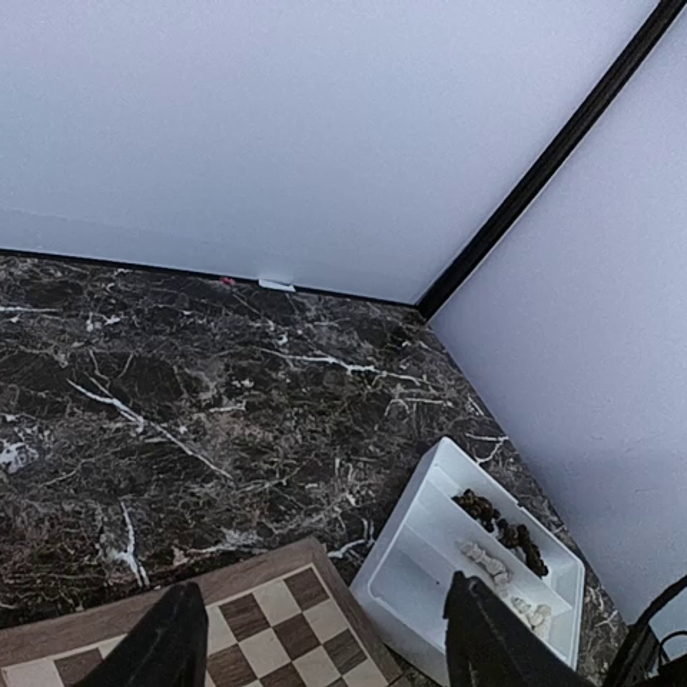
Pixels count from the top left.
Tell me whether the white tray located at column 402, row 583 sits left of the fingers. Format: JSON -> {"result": false}
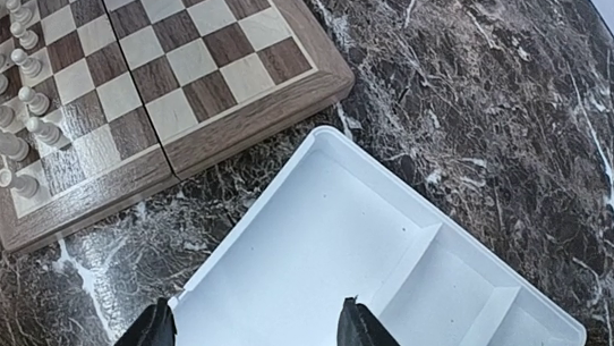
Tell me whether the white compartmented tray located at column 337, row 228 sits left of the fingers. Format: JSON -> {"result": false}
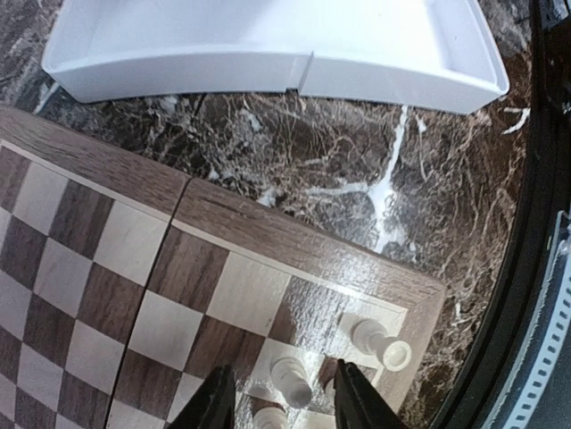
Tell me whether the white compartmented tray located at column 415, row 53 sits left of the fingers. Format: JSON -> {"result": false}
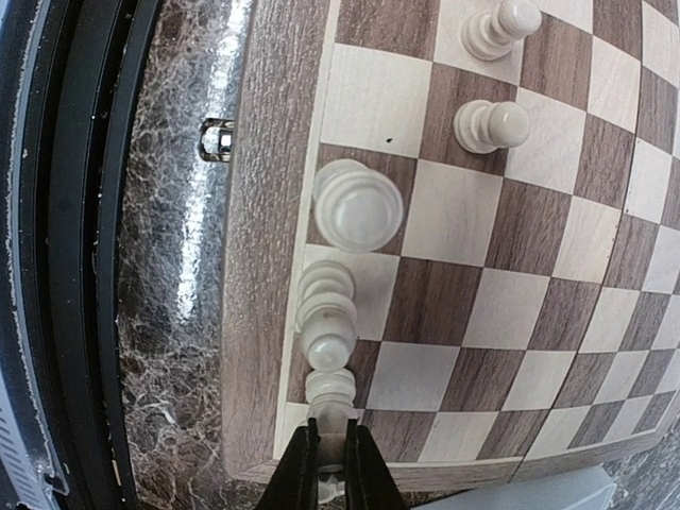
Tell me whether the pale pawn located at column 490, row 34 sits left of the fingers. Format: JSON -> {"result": false}
